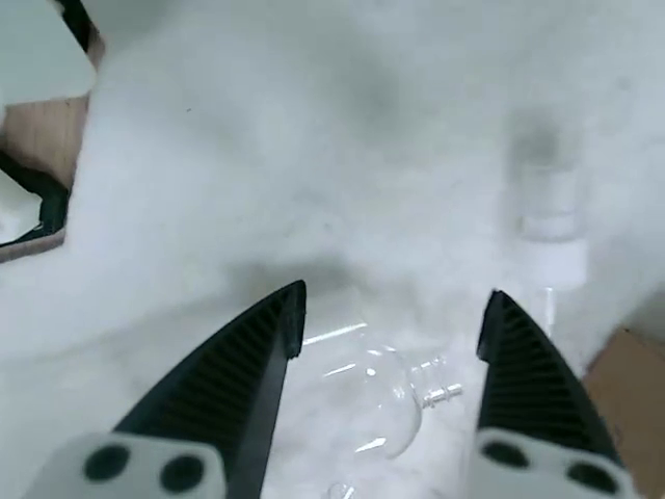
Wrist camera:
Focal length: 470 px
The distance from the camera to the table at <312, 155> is 15cm.
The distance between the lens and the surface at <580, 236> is 17cm.
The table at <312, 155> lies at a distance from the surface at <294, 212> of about 2cm.
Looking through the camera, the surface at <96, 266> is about 16cm away.
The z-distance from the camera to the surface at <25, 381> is 17cm.
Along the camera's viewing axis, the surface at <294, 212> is 16cm out.
